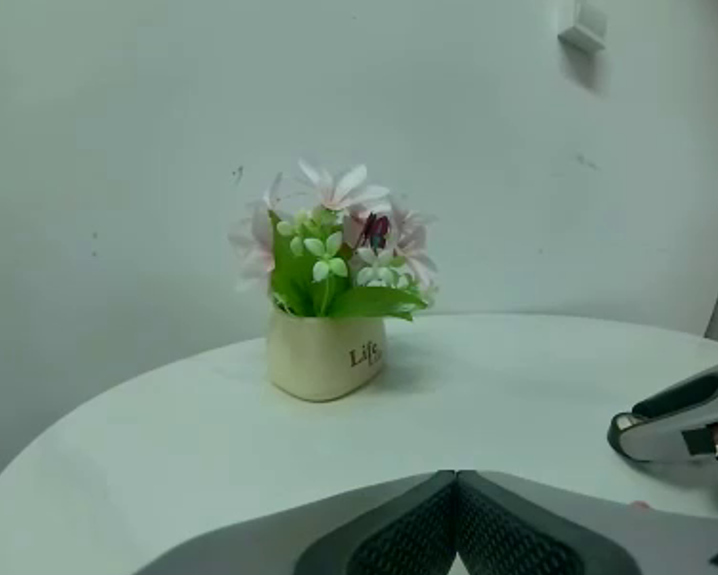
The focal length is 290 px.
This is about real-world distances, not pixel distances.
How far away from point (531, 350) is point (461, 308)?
0.158 meters

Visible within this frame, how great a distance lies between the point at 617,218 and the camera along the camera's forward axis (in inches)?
17.94

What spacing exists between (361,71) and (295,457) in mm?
462

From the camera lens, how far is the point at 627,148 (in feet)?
1.368

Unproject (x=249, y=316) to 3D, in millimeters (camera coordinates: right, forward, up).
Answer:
(-167, 446, -40)

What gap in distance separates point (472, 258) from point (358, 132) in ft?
0.858

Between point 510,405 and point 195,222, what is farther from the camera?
point 195,222

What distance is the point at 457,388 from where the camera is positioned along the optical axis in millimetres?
265

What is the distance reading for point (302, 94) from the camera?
379 millimetres

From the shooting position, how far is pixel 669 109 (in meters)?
0.390

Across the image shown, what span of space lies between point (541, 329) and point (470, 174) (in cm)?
28.0

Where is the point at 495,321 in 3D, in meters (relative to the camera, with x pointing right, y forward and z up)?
(0.225, 0.441, -0.054)

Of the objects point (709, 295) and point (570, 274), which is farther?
point (709, 295)

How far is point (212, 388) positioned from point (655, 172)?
2.992ft

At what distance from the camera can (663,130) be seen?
406mm

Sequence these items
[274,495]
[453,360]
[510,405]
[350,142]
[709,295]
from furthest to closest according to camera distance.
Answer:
[709,295]
[350,142]
[453,360]
[510,405]
[274,495]

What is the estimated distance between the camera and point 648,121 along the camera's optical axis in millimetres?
401

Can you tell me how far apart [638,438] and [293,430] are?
0.887 feet

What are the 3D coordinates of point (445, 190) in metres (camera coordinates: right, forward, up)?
(0.126, 0.426, 0.153)

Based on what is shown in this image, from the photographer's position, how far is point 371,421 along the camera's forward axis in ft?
0.747

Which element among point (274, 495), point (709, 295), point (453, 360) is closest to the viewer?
point (274, 495)

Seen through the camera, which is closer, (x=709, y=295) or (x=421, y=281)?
(x=421, y=281)

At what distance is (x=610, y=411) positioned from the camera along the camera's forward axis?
0.197m
